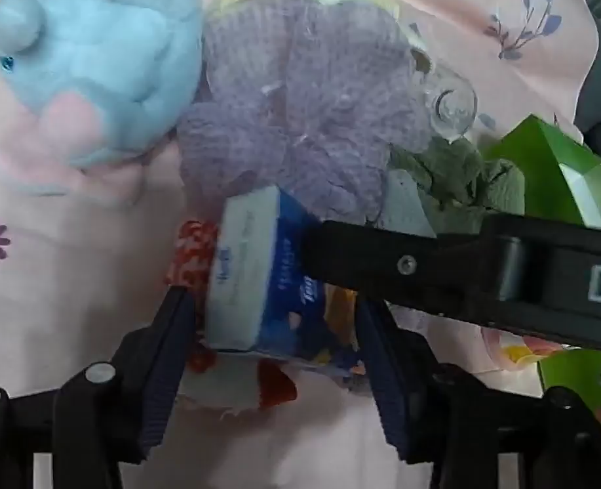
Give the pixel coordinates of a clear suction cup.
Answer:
[451, 106]

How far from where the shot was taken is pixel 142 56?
0.403 ft

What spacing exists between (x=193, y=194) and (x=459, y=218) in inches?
5.97

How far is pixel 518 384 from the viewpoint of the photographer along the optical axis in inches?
9.43

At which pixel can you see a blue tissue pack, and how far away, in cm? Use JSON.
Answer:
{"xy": [264, 285], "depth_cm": 11.3}

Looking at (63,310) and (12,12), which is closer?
(12,12)

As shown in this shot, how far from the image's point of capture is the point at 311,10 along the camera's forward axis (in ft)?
0.413

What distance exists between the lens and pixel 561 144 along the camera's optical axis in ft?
1.034

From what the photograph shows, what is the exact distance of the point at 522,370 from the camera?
0.811 feet

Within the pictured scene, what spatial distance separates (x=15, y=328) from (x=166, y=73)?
0.113 meters

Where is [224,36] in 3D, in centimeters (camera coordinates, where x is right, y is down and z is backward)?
(-2.9, -8.0, -13.9)

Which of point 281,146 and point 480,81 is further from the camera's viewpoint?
point 480,81

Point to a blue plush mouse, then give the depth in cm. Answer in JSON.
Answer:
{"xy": [97, 75], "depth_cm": 11.7}

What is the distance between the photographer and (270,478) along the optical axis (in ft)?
0.472

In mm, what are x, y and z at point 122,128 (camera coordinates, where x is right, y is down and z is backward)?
(-62, -39, -125)

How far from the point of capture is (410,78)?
150 mm

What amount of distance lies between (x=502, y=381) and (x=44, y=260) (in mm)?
266

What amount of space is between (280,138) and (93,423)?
12.0cm

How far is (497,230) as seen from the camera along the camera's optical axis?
2.83 inches

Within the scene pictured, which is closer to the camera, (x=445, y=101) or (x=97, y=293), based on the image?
(x=97, y=293)
